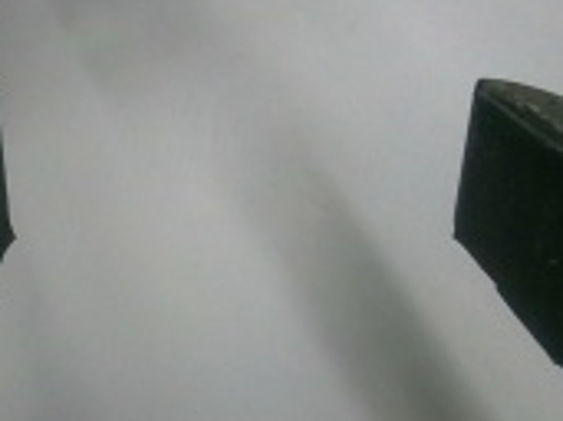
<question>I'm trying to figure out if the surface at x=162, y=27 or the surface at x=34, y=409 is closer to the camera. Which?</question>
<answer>Going with the surface at x=34, y=409.</answer>
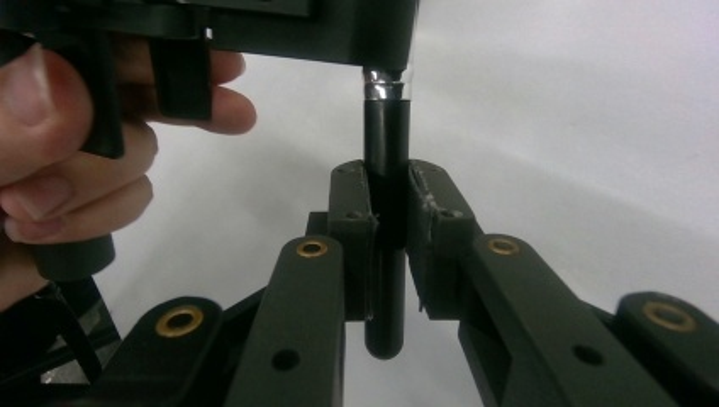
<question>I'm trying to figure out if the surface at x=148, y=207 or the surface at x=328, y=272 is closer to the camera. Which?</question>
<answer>Going with the surface at x=328, y=272.</answer>
